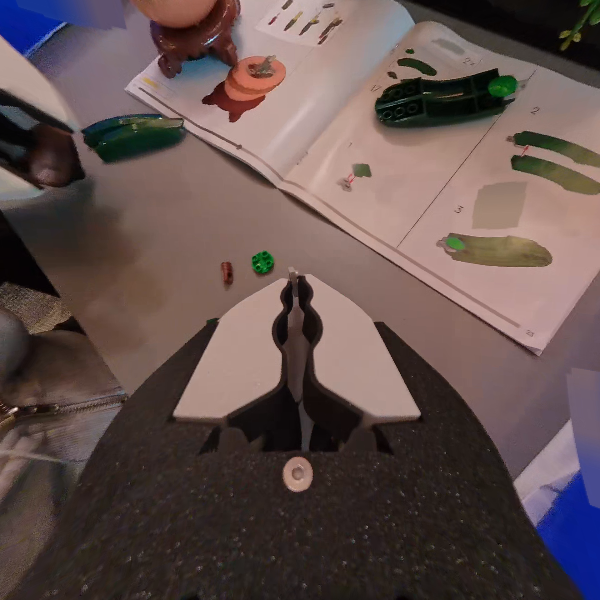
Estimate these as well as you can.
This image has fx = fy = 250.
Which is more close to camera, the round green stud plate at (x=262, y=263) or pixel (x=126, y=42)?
the round green stud plate at (x=262, y=263)

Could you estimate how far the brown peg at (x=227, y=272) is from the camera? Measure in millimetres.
roughly 176 mm

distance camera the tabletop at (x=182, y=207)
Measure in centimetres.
roughly 20.2 cm

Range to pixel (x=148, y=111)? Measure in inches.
roughly 9.1 in

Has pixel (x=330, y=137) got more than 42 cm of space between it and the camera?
no

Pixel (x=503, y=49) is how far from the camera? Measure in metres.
roughly 0.185 m

